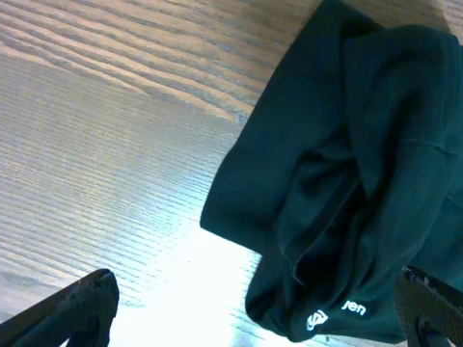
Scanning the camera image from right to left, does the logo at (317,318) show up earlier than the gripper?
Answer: Yes
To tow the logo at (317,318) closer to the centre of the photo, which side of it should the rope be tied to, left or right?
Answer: Left
